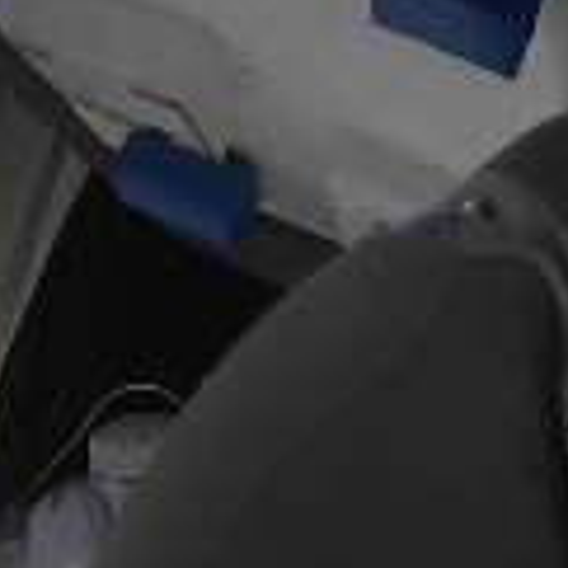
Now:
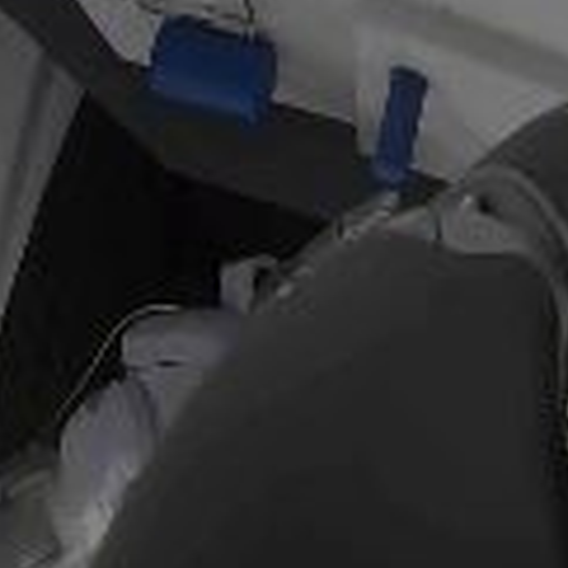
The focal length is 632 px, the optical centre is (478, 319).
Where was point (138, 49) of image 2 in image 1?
[119, 139]
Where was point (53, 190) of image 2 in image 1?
[71, 222]
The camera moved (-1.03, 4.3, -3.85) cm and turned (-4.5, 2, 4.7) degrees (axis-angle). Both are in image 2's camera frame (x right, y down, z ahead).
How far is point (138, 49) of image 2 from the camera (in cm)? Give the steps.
In image 1: (119, 139)
Lens distortion: too large to triangulate
Estimated depth ≈ 32.9 cm
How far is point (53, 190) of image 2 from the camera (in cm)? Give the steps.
In image 1: (71, 222)
Lens distortion: too large to triangulate
Estimated depth ≈ 127.8 cm
